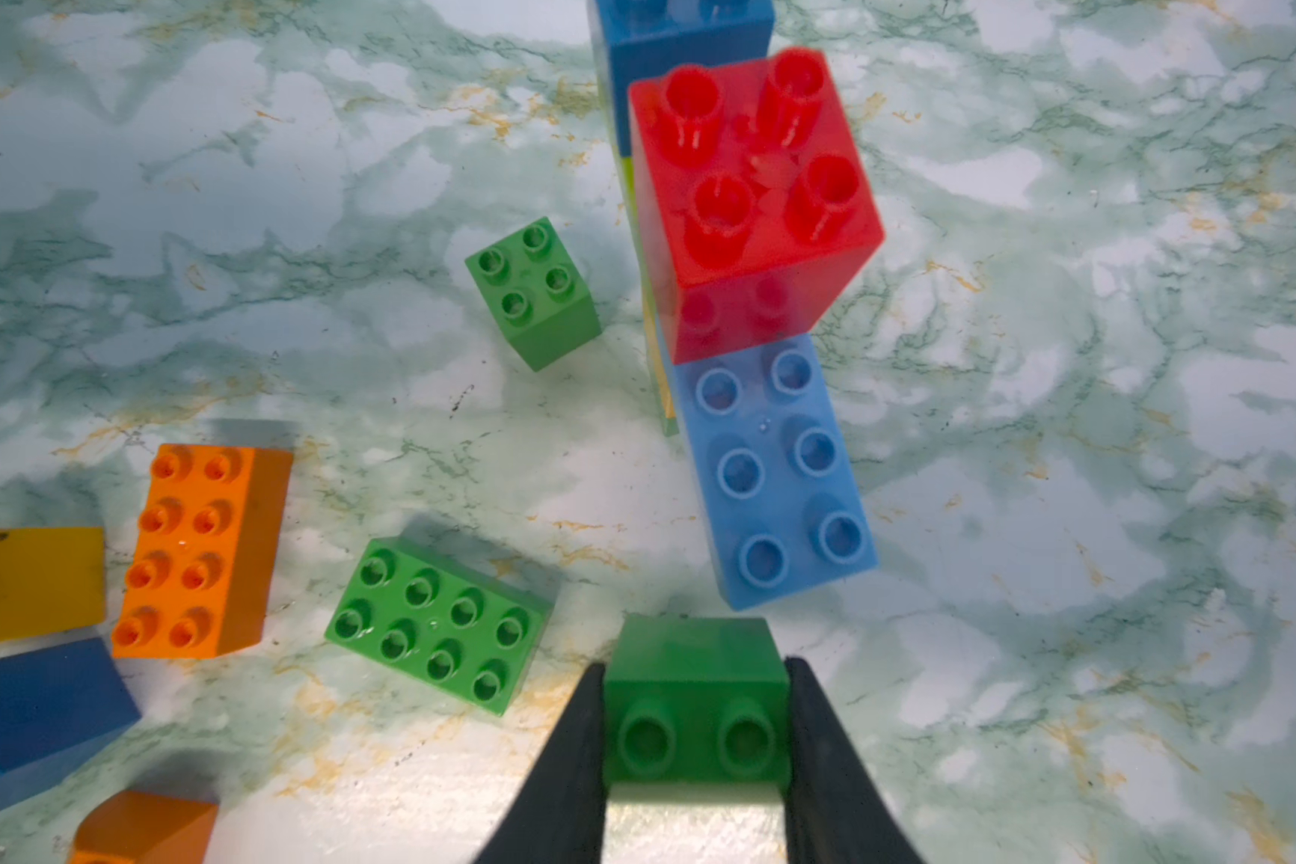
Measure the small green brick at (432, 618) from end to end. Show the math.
Real span ≈ 6.4 cm
Endpoints: (349, 582), (528, 660)
Apparent span = sqrt((528 - 349)^2 + (660 - 582)^2) = 195 px
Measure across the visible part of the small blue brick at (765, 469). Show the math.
Real span ≈ 3.0 cm
Endpoints: (700, 489), (844, 447)
Apparent span = sqrt((844 - 700)^2 + (489 - 447)^2) = 150 px
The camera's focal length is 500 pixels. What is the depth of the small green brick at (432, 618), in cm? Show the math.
Depth = focal length * real span / apparent span = 500 * 6.4 / 195 = 16.4 cm
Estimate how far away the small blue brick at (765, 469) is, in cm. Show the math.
Depth = focal length * real span / apparent span = 500 * 3.0 / 150 = 10.0 cm
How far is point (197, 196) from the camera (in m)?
0.209
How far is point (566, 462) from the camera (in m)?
0.196
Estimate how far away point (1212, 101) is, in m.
0.251
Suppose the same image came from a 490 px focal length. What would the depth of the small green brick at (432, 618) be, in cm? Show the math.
Depth = focal length * real span / apparent span = 490 * 6.4 / 195 = 16.1 cm
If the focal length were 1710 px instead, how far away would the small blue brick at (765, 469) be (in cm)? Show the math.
Depth = focal length * real span / apparent span = 1710 * 3.0 / 150 = 34.2 cm
